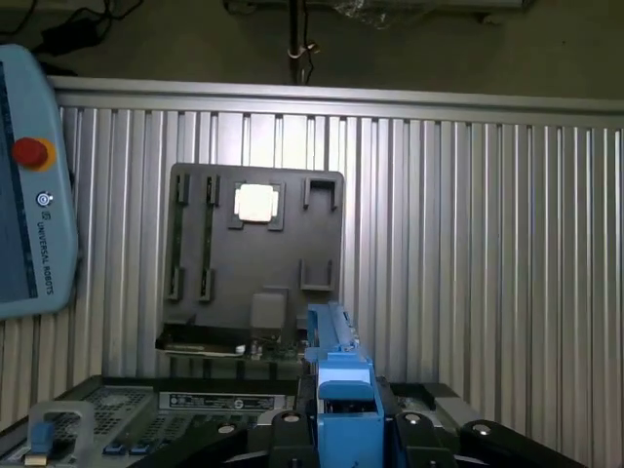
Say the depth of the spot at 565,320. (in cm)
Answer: 47.7 centimetres
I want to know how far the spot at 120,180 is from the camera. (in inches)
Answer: 17.9 inches
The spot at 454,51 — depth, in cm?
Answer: 134.4 centimetres
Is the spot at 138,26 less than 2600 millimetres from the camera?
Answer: Yes
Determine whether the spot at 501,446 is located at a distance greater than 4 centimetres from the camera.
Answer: Yes
